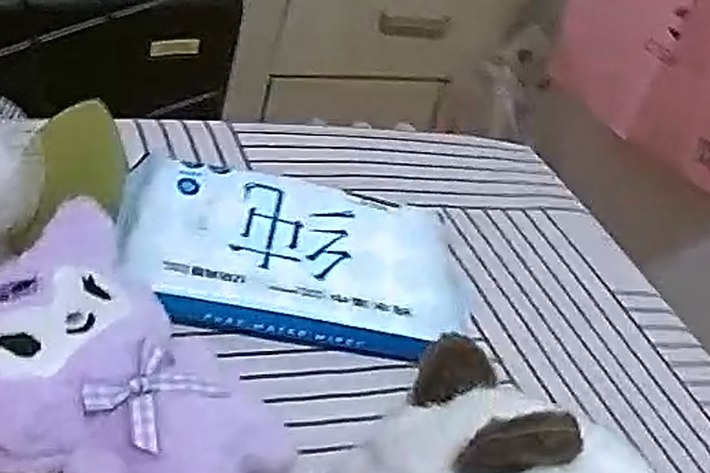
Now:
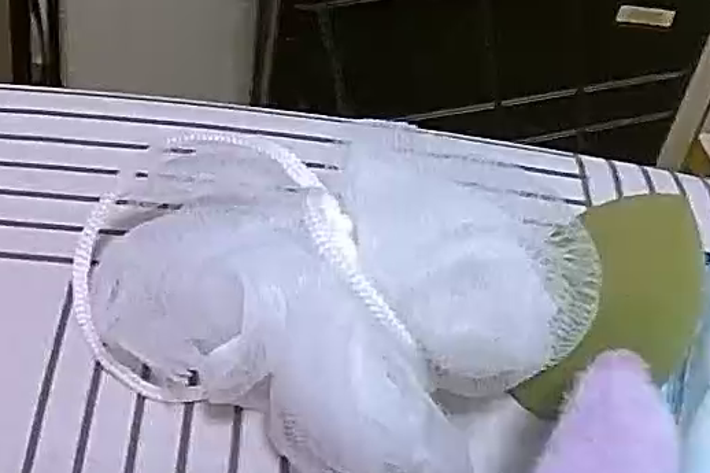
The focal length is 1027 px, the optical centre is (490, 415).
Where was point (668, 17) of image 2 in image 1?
[194, 44]
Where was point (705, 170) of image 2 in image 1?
hidden
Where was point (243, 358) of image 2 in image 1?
out of view
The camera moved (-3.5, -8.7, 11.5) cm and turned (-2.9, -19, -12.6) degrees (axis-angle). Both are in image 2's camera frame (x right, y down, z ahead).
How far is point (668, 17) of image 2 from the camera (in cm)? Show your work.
Same point in image 1: (194, 44)
Lens distortion: too large to triangulate
Depth by eye ≈ 75.8 cm
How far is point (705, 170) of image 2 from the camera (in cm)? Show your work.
Same point in image 1: hidden, so can't triangulate
Depth by eye ≈ 113.8 cm
